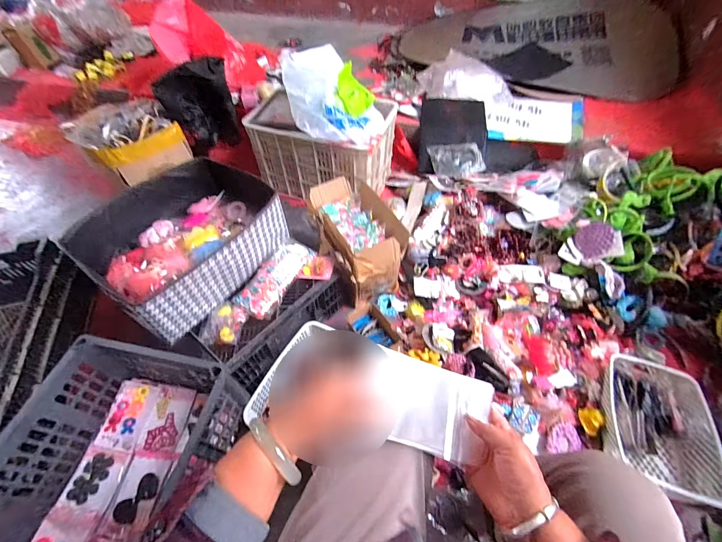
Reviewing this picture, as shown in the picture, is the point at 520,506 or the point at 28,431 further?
the point at 28,431

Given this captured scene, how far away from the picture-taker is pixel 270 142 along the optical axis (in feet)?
3.852

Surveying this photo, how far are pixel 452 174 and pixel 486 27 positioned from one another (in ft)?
4.635

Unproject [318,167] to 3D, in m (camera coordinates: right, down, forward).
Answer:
(-0.159, -0.390, 1.193)

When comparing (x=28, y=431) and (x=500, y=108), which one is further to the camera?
(x=500, y=108)

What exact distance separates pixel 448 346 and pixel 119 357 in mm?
823

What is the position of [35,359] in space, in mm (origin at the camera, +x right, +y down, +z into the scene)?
(-797, 216, 776)

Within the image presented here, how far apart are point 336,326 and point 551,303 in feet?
2.214

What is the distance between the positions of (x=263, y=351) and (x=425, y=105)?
1306mm

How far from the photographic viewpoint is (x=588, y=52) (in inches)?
68.34

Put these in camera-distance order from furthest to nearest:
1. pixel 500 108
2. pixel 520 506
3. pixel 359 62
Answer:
pixel 359 62 > pixel 500 108 > pixel 520 506

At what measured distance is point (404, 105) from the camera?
1.509 m

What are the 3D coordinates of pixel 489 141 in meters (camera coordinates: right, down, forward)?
(0.560, -0.564, 1.379)

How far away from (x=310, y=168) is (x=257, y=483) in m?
1.091

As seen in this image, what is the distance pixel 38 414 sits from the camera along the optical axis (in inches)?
24.09

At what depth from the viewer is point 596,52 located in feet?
5.622

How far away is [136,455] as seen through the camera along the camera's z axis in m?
0.708

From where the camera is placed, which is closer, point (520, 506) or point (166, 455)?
point (520, 506)

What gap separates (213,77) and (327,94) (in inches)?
26.24

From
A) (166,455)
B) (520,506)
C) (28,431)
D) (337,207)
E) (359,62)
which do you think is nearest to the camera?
(520,506)

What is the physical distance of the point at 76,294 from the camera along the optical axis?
3.105 ft

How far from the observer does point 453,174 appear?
131.1cm

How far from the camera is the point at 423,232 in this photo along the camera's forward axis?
1107 millimetres
